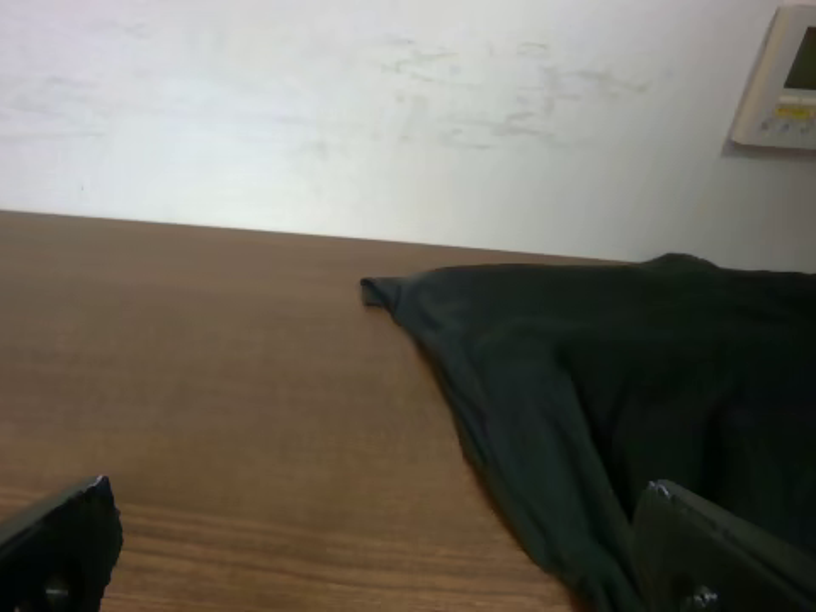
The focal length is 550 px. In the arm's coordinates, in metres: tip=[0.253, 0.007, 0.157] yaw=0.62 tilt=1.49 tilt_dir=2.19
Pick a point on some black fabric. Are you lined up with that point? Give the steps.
Black fabric: pixel (670, 368)
Where the gripper would land if lowered vertically: below the picture
Error right in the picture ≈ 0.227 m
Error up in the picture ≈ 0.270 m
Picture right, in the arm's axes = (cos(yaw), sin(yaw)) = (cos(0.62), sin(0.62)) = (0.814, 0.581)
Picture up, in the arm's axes = (-sin(yaw), cos(yaw)) = (-0.581, 0.814)
Move = error right × picture right + error up × picture up = 0.227 × (0.814, 0.581) + 0.270 × (-0.581, 0.814) = (0.028, 0.352) m
Goal = tip + move = (0.253, 0.007) + (0.028, 0.352) = (0.281, 0.359) m
Distance to move = √(0.028² + 0.352²) = 0.353 m
Lined up (within 0.02 m)? 0.353 ≥ 0.02, so no
